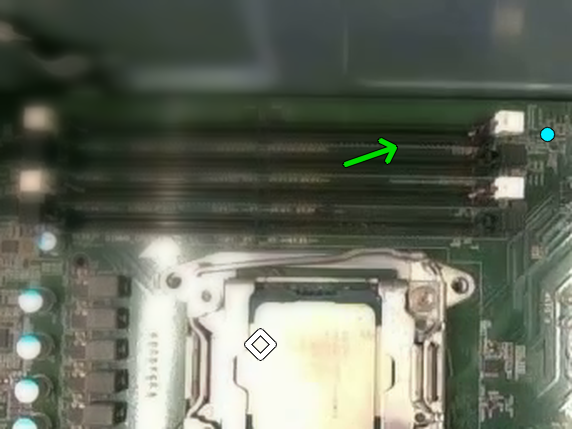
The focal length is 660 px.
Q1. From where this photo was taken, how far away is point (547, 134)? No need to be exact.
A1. Looks like 22 centimeters.

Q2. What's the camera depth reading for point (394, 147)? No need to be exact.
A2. Around 22 centimeters.

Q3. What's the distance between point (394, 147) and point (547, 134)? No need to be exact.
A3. Roughly 5 centimeters in a straight line.

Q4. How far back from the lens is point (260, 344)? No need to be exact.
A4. Maybe 21 centimeters.

